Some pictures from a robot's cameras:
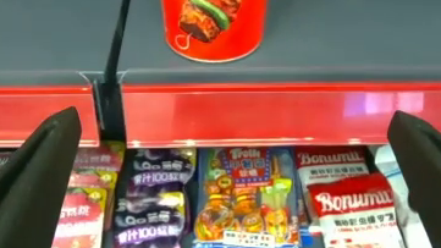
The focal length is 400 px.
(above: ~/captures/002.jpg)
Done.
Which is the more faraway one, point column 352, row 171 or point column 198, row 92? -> Point column 352, row 171
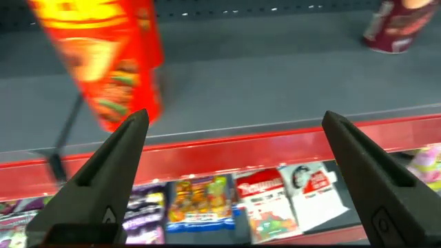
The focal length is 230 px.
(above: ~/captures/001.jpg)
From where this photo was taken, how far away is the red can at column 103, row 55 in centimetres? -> Approx. 17.1 cm
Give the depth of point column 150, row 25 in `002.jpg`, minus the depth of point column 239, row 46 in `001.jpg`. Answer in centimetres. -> -7.6 cm
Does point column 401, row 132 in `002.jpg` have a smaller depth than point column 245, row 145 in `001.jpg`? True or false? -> True
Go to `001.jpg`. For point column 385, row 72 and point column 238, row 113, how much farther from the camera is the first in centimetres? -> Approx. 5.6 cm
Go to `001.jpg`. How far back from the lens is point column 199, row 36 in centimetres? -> Approx. 38.3 cm
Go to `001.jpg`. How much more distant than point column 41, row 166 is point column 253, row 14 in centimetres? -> Approx. 22.1 cm
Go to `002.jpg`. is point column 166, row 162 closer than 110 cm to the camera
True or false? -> True
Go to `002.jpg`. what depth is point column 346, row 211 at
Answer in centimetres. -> Approx. 59.6 cm
